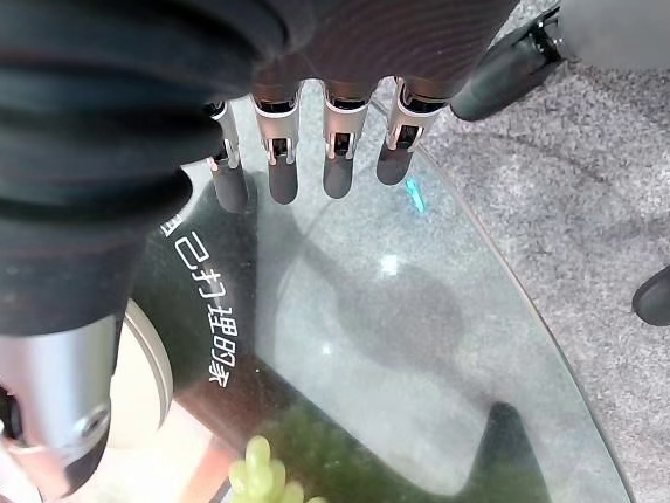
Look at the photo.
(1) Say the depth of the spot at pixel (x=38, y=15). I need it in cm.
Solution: It's 3.4 centimetres away.
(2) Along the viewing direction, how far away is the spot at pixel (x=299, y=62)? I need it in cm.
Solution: About 8.2 centimetres from the camera.
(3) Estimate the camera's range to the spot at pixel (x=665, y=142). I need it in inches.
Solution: About 19.8 inches.
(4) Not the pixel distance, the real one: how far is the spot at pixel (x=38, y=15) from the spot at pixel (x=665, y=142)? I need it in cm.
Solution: I get 65.2 centimetres.
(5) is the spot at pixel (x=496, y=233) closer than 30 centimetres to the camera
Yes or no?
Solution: no
